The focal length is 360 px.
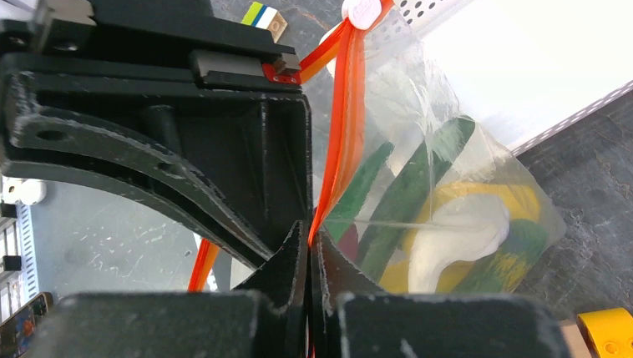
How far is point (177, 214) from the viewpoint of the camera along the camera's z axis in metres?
0.143

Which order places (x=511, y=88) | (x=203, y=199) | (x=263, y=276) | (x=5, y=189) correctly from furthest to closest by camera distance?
(x=5, y=189), (x=511, y=88), (x=203, y=199), (x=263, y=276)

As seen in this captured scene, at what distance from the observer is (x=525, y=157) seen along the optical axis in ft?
1.181

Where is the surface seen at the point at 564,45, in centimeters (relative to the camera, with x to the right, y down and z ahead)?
(25.1, -13.5, 36.6)

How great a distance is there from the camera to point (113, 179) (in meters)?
0.128

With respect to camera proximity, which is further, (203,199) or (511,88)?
(511,88)

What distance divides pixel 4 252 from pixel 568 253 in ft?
2.931

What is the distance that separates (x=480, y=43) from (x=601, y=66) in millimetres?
114

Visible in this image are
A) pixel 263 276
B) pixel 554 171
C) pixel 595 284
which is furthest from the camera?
pixel 554 171

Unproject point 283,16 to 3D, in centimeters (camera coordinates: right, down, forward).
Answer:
(-4.8, -23.6, 52.5)

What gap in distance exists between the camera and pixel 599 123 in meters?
0.341

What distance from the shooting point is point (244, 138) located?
0.467 feet

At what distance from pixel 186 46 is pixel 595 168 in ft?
1.228

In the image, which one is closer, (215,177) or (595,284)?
(215,177)

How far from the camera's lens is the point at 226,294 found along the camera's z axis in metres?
0.034

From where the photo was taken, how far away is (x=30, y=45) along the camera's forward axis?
0.305 feet

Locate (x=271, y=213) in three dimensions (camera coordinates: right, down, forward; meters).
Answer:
(-0.018, 0.014, 0.145)

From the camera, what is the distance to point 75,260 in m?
0.585

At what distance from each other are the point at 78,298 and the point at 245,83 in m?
0.107

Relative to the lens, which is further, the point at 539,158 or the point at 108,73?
the point at 539,158

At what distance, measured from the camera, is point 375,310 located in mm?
33

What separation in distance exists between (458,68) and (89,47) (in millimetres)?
389
